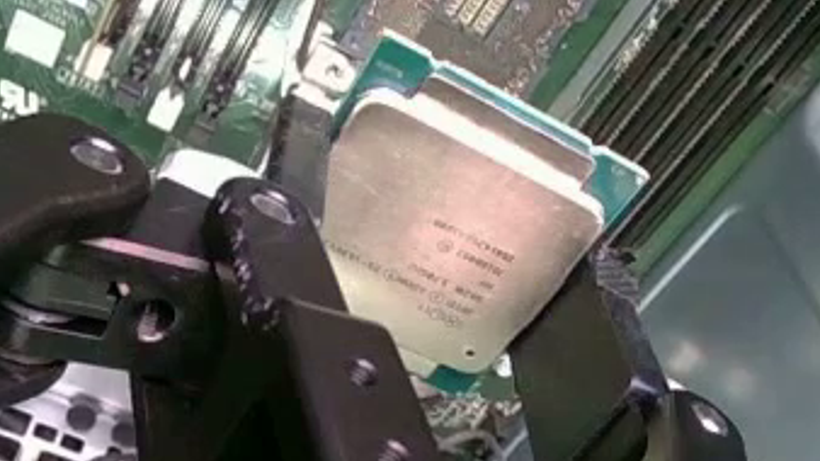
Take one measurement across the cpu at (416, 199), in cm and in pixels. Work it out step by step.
True size ≈ 4.3 cm
Opposite edges: (330, 148), (562, 285)
Size in pixels = √((562 - 330)² + (285 - 148)²) = 269 px
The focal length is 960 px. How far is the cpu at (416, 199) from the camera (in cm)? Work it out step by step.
Depth = focal length · true size / size in pixels = 960 · 4.3 / 269 = 15.3 cm
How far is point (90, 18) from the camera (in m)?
0.25
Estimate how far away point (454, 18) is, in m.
0.24
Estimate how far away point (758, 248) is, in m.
0.25
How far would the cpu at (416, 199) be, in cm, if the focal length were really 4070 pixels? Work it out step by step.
Depth = focal length · true size / size in pixels = 4070 · 4.3 / 269 = 65.1 cm
